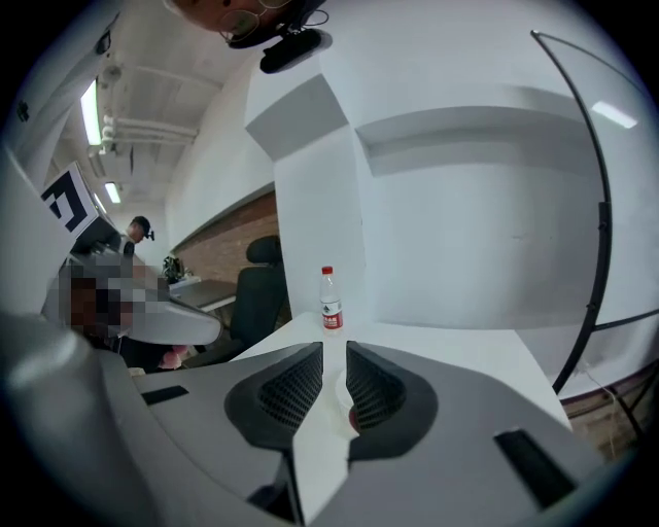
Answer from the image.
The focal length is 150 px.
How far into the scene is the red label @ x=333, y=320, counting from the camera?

Approximately 0.437 m

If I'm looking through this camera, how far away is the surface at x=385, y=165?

Approximately 0.553 m

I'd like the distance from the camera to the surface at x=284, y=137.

Approximately 0.504 m

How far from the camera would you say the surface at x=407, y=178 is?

Approximately 0.526 m

